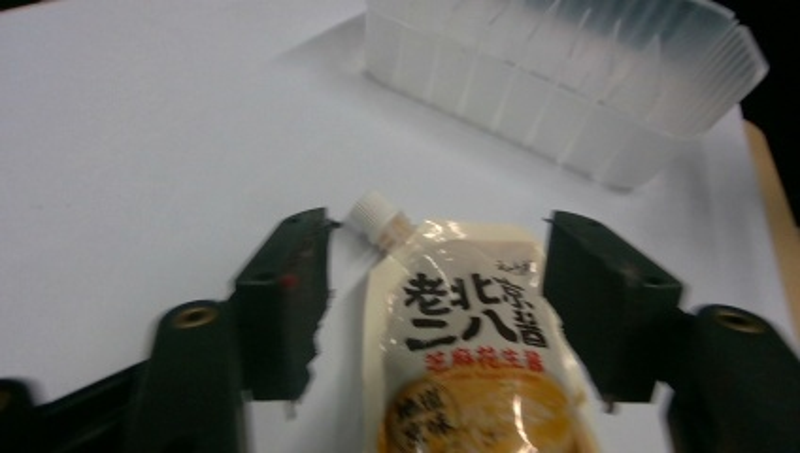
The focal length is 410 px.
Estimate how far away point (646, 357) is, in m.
0.075
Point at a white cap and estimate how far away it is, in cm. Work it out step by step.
Pixel: (376, 216)
Edge pixels: (359, 200), (399, 240)
Span in pixels = √((399 - 359)² + (240 - 200)²) = 57 px
True span ≈ 2.6 cm
Depth = focal length × true span / span in pixels = 410 × 2.6 / 57 = 18.7 cm
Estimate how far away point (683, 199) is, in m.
0.283
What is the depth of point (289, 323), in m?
0.072
